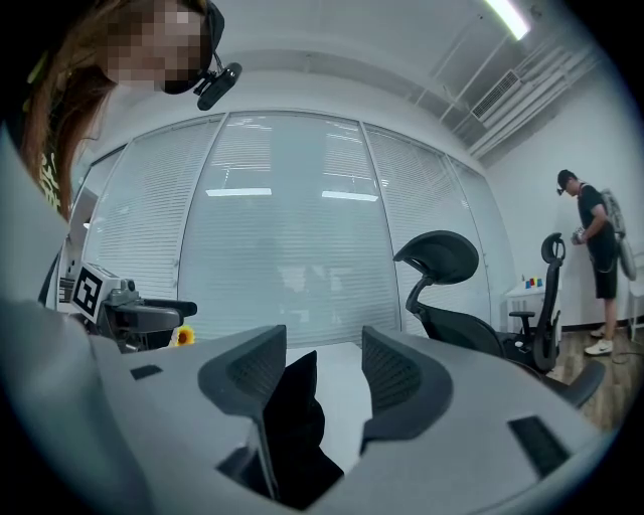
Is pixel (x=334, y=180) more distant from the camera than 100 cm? no
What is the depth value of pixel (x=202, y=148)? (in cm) 70.6 cm
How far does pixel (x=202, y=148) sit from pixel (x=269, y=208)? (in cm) 68.9 cm
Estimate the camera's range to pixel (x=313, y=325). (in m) 0.626 m
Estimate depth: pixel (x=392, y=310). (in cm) 70.6 cm
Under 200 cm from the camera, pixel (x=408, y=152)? yes
